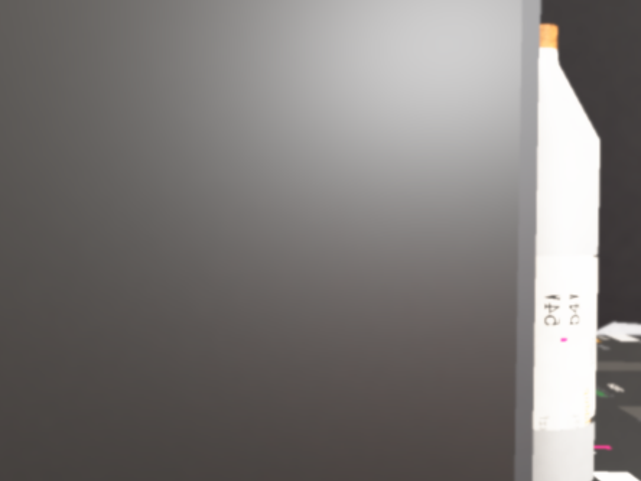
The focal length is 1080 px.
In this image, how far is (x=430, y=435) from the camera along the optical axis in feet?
1.200

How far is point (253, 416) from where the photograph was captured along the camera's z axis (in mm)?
328

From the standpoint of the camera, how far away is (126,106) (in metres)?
0.301

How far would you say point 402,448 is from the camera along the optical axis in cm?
35.9

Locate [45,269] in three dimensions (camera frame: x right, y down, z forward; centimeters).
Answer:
(-7.5, 0.8, 29.0)

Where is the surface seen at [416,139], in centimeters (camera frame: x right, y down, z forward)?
(3.1, -3.3, 35.7)

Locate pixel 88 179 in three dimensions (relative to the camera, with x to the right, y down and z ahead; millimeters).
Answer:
(-64, -17, 296)

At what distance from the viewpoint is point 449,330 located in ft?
1.207

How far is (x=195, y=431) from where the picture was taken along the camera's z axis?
12.50 inches

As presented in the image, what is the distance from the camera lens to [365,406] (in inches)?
13.80

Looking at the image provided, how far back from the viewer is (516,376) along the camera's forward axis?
15.16 inches

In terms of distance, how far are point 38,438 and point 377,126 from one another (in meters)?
0.144

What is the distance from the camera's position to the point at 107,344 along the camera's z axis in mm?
301
